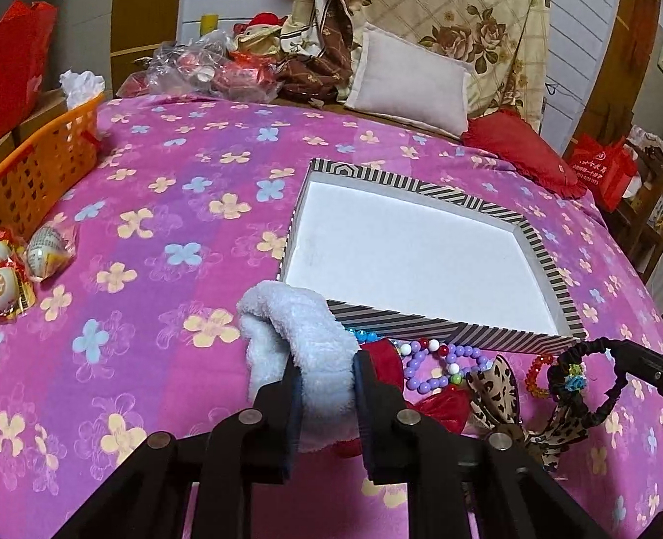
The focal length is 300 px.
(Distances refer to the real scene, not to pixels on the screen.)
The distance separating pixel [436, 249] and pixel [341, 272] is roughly 13 cm.
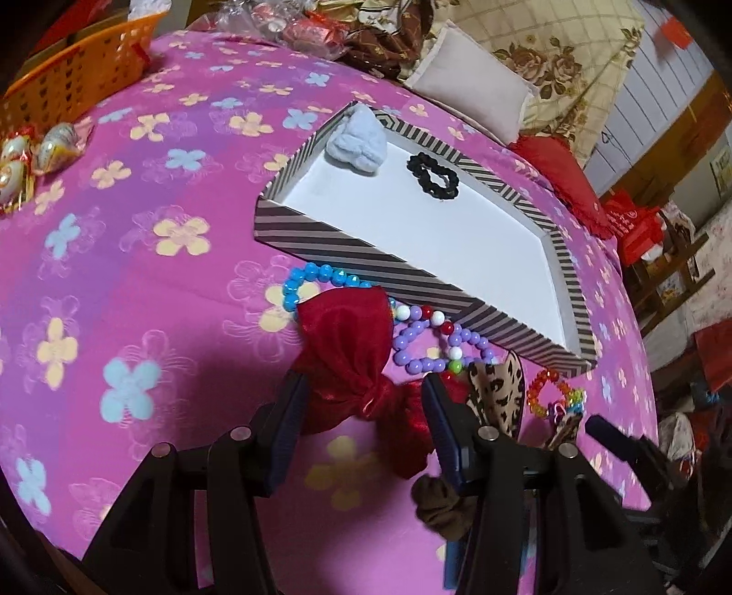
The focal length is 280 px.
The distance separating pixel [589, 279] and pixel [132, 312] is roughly 63 cm.
